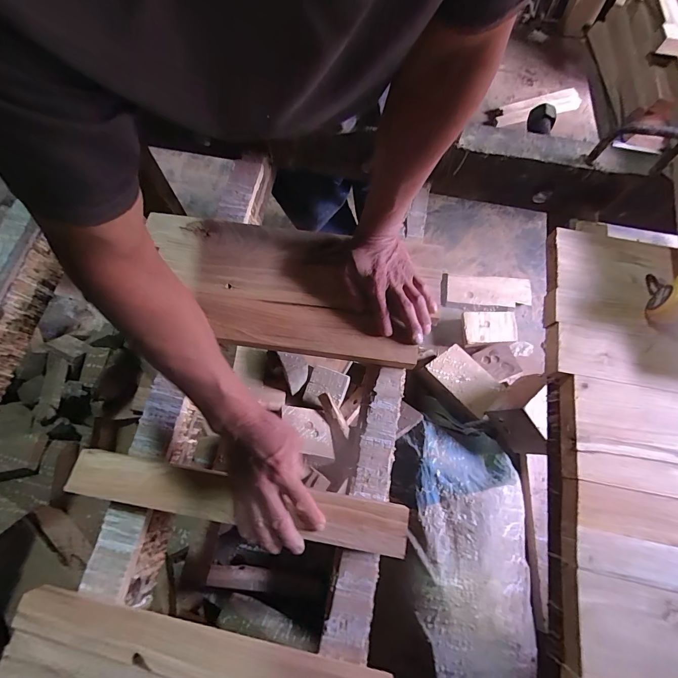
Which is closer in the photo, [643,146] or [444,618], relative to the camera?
[444,618]

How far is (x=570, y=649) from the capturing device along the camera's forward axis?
40.5cm

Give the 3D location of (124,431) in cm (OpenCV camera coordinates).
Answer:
(-62.4, 26.8, 102.1)

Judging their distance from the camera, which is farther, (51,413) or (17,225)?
(51,413)

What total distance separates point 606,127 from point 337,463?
1186mm

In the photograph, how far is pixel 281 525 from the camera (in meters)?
0.402

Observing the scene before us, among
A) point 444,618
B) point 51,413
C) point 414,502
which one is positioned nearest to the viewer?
point 444,618

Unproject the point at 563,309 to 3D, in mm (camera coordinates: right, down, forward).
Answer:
(331, -43, 517)

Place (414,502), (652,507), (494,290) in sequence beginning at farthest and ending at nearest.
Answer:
(494,290) > (414,502) > (652,507)

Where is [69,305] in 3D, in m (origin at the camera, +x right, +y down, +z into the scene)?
(-0.845, -0.104, 1.102)

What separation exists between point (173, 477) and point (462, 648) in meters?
0.692

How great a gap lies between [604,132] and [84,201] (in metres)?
1.259

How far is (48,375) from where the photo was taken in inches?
41.00

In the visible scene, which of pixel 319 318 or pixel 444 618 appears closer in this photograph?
pixel 319 318

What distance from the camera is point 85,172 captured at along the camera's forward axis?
0.848 ft

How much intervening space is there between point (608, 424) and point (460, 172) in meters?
0.458

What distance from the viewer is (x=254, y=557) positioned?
989mm

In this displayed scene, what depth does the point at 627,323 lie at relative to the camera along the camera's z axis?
52.2cm

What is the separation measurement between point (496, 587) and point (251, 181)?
95.6 centimetres

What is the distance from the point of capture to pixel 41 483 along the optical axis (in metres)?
0.918

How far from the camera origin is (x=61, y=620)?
0.401m

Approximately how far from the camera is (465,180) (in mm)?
629

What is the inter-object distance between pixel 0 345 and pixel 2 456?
22.86 inches
